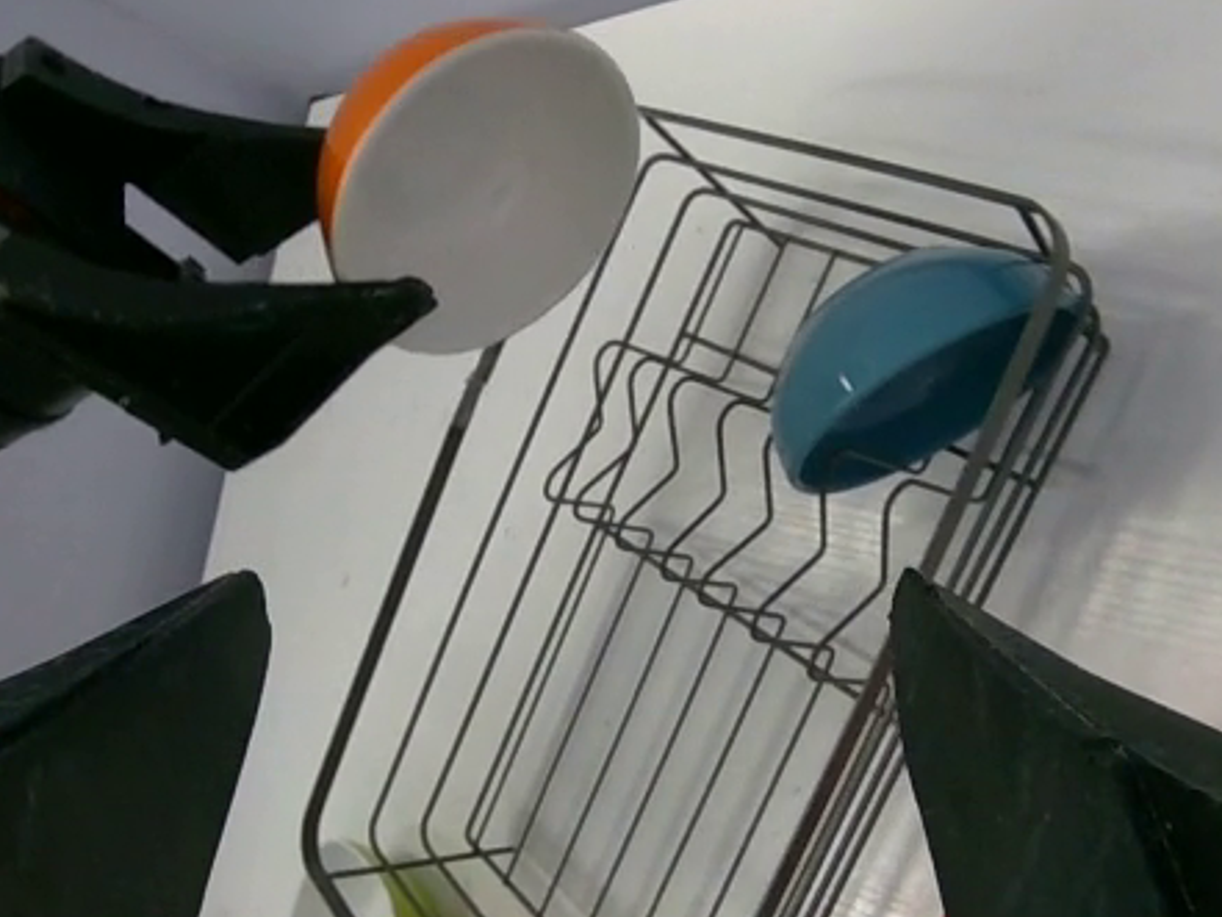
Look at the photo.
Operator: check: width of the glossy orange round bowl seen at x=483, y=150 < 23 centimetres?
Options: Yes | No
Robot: Yes
